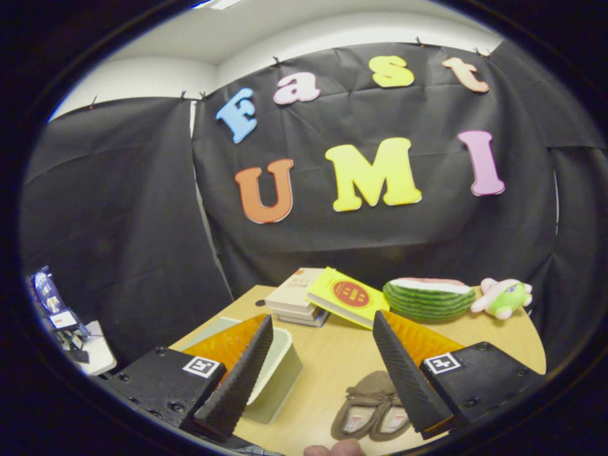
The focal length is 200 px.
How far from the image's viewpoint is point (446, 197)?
1.992 ft

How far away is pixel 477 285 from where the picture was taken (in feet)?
1.96

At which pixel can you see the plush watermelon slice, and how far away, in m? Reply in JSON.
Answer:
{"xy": [428, 297], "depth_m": 0.444}

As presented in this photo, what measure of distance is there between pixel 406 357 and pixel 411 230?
0.71m

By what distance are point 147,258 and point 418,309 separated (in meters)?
1.18

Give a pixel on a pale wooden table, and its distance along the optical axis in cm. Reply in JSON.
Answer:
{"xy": [346, 364], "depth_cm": 39.8}

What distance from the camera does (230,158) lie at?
0.98 metres

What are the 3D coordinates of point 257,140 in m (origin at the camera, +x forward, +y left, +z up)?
(0.893, 0.234, 0.489)

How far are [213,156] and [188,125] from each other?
341 millimetres

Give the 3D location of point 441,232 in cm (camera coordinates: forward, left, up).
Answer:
(63.6, -51.1, -1.9)

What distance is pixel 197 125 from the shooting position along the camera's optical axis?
0.97 m

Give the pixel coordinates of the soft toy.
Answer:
(503,296)

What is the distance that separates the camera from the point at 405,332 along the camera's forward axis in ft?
0.34

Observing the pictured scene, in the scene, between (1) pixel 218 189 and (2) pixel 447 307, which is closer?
(2) pixel 447 307

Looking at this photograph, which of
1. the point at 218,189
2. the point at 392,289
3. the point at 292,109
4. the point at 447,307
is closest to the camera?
the point at 447,307

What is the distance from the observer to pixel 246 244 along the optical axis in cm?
100.0

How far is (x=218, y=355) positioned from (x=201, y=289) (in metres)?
1.12

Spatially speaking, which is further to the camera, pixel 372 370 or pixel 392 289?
pixel 392 289

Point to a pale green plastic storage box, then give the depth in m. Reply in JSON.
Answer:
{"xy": [282, 373], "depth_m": 0.317}

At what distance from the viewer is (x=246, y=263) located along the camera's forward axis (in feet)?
3.42

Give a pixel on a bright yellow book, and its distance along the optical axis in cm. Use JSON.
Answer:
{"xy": [346, 296], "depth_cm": 57.0}

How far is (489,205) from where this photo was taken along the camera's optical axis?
1.745 ft
